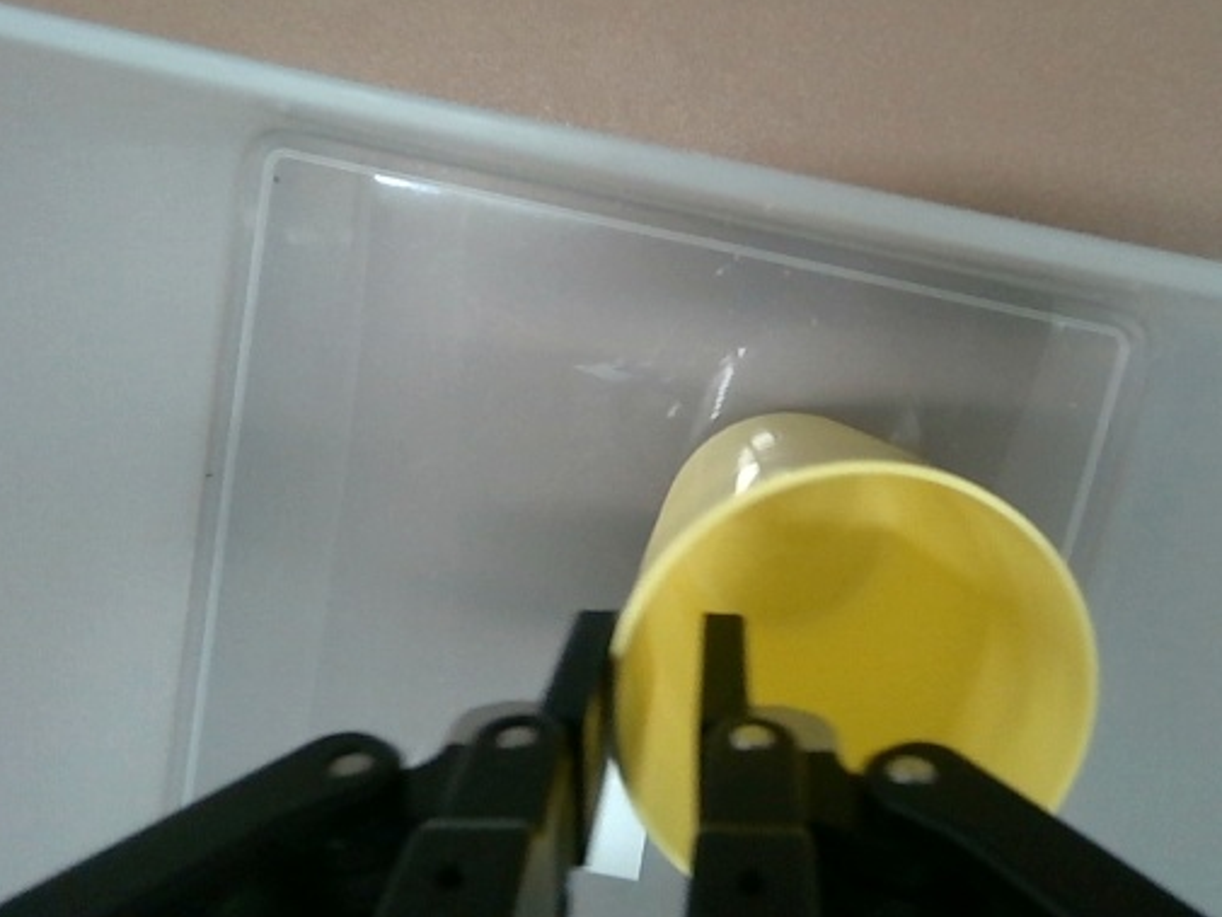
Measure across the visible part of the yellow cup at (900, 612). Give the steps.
Real span ≈ 7.2 cm
Edge pixels: (614, 660), (1075, 584)
Apparent span = √((1075 - 614)² + (660 - 584)²) = 467 px
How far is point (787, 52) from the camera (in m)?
0.217
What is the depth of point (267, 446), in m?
0.235
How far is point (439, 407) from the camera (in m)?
0.232
